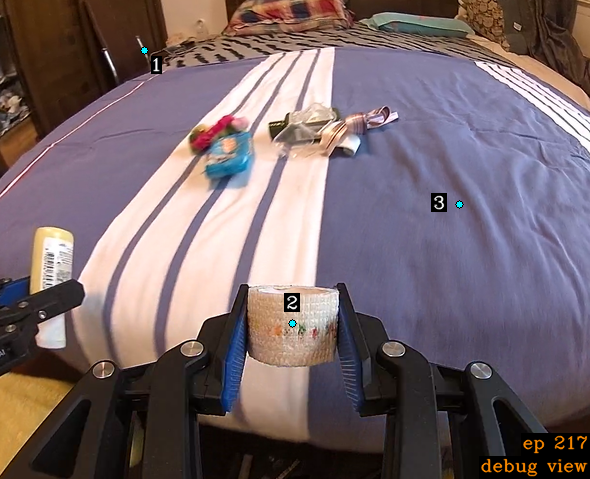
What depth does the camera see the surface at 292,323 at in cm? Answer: 9.2
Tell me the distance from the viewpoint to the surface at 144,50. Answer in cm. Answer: 144.5
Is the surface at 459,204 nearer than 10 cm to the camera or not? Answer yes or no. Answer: no
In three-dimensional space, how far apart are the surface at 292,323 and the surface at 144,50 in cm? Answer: 206.6
